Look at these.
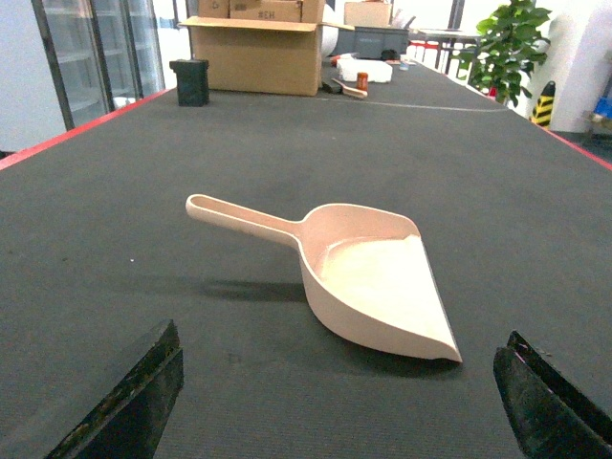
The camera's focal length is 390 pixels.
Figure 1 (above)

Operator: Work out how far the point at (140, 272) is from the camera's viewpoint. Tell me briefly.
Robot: The point at (140, 272) is at a depth of 17.9 inches.
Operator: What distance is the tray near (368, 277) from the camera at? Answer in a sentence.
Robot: Measured from the camera, the tray near (368, 277) is 17.9 inches away.
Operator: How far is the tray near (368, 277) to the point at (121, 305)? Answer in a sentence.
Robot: A string stretched from the tray near (368, 277) to the point at (121, 305) would measure 10.7 inches.
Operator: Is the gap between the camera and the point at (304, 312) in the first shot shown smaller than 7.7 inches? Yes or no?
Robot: no
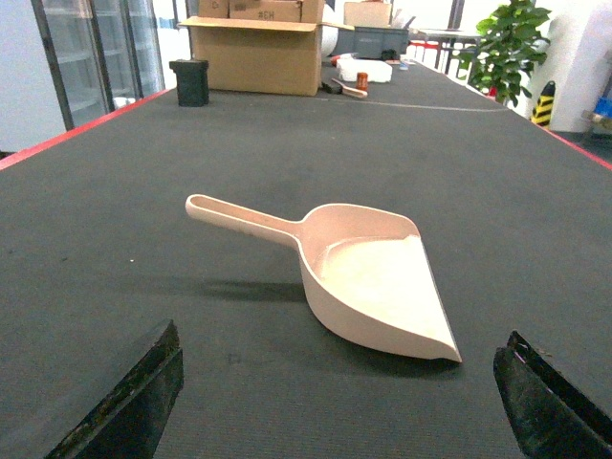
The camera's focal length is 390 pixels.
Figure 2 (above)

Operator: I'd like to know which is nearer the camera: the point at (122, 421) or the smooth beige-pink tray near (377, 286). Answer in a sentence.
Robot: Out of the point at (122, 421) and the smooth beige-pink tray near (377, 286), closest to the camera is the point at (122, 421).
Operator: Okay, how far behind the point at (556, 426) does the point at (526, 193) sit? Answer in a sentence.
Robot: The camera's distance to the point at (526, 193) is greater than its distance to the point at (556, 426) by 24.8 inches.
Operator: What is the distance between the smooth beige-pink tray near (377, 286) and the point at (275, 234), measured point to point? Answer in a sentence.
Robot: Going straight from the smooth beige-pink tray near (377, 286) to the point at (275, 234) covers 5.1 inches.
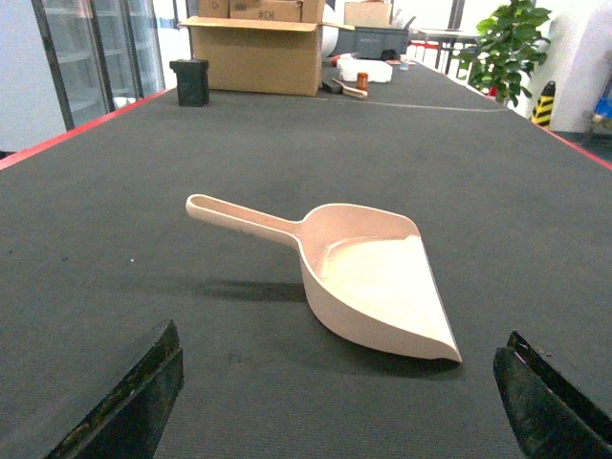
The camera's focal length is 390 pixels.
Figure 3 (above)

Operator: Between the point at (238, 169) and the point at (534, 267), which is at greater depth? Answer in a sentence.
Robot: Comparing the point at (534, 267) and the point at (238, 169), the more distant object is the point at (238, 169).
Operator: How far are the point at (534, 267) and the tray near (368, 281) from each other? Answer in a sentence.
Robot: In the real scene, the point at (534, 267) and the tray near (368, 281) are separated by 8.6 inches, point to point.
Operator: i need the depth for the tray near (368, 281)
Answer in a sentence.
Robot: The distance from the camera to the tray near (368, 281) is 17.6 inches.
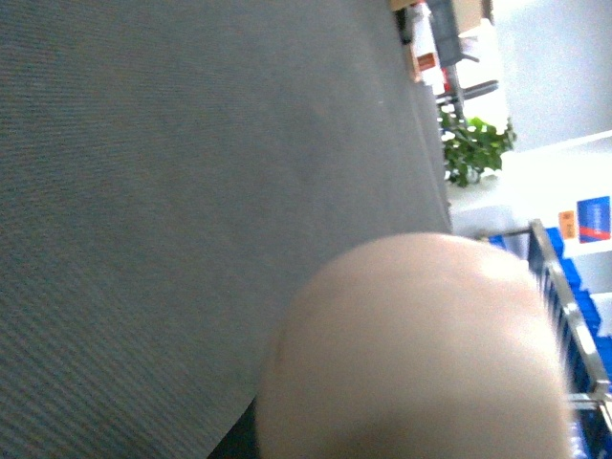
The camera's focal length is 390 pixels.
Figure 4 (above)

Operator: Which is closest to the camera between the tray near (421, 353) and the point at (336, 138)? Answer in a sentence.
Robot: Looking at the tray near (421, 353) and the point at (336, 138), the camera sits closer to the tray near (421, 353).
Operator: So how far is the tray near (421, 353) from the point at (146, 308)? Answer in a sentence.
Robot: The tray near (421, 353) and the point at (146, 308) sit about 4.5 inches from each other.
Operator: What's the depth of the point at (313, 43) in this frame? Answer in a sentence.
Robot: Along the camera's viewing axis, the point at (313, 43) is 16.7 inches out.
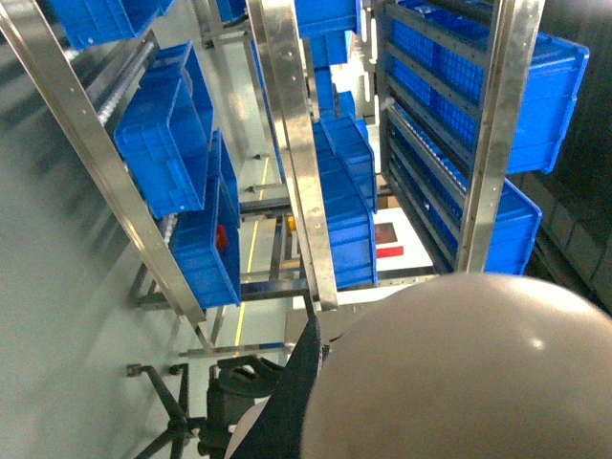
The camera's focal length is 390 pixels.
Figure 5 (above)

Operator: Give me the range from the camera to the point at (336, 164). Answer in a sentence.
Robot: Seen from the camera, the point at (336, 164) lies at a depth of 60.7 inches.
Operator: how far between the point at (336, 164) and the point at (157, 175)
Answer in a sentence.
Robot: From the point at (336, 164) to the point at (157, 175) it is 28.3 inches.
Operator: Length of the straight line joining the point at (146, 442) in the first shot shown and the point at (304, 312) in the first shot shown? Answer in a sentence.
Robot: Measured in 3D, the distance from the point at (146, 442) in the first shot shown to the point at (304, 312) in the first shot shown is 12.8 inches.
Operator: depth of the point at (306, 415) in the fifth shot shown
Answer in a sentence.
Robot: The point at (306, 415) in the fifth shot shown is at a depth of 3.0 inches.
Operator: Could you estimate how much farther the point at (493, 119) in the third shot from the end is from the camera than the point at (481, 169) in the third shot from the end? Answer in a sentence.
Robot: Relative to the point at (481, 169) in the third shot from the end, the point at (493, 119) in the third shot from the end is further back by 15.5 inches.
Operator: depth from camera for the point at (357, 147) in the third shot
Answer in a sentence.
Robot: Along the camera's viewing axis, the point at (357, 147) in the third shot is 37.6 inches out.
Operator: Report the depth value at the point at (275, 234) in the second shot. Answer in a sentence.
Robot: Seen from the camera, the point at (275, 234) in the second shot lies at a depth of 16.2 inches.
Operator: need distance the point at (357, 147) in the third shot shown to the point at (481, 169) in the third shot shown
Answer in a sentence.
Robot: The straight-line distance between the point at (357, 147) in the third shot shown and the point at (481, 169) in the third shot shown is 11.6 inches.
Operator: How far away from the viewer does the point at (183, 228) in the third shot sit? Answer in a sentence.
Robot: The range from the camera to the point at (183, 228) in the third shot is 22.0 inches.
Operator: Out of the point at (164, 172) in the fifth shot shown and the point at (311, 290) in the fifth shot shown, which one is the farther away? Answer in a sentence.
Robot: In terms of distance to the camera, between the point at (164, 172) in the fifth shot shown and the point at (311, 290) in the fifth shot shown the larger belongs to the point at (311, 290) in the fifth shot shown.
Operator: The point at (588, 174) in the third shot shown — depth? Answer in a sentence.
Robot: Looking through the camera, the point at (588, 174) in the third shot shown is about 31.3 inches away.
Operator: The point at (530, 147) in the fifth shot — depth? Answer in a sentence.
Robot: The estimated depth of the point at (530, 147) in the fifth shot from the camera is 41.1 inches.
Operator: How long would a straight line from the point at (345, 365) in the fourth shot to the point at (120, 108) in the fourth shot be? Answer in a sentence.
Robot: As the crow flies, the point at (345, 365) in the fourth shot to the point at (120, 108) in the fourth shot is 5.7 inches.
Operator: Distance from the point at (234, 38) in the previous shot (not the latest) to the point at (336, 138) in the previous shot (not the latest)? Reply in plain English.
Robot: Straight-line distance, the point at (336, 138) in the previous shot (not the latest) to the point at (234, 38) in the previous shot (not the latest): 6.9 inches.
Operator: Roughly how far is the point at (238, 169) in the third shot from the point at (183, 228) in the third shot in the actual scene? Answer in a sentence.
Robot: Measured in 3D, the distance from the point at (238, 169) in the third shot to the point at (183, 228) in the third shot is 10.9 inches.
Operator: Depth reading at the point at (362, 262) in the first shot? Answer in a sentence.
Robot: From where the picture was taken, the point at (362, 262) in the first shot is about 18.9 inches away.
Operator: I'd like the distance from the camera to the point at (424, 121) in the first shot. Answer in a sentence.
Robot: The depth of the point at (424, 121) in the first shot is 47.2 inches.
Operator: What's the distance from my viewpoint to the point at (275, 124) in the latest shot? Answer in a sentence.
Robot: The point at (275, 124) in the latest shot sits 37.2 inches from the camera.
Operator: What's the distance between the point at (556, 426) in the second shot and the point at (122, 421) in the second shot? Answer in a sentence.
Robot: The point at (122, 421) in the second shot lies at a distance from the point at (556, 426) in the second shot of about 3.4 inches.
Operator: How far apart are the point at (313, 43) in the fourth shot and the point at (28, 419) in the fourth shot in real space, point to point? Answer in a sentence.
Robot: Taking depth into account, the point at (313, 43) in the fourth shot and the point at (28, 419) in the fourth shot are 16.6 inches apart.
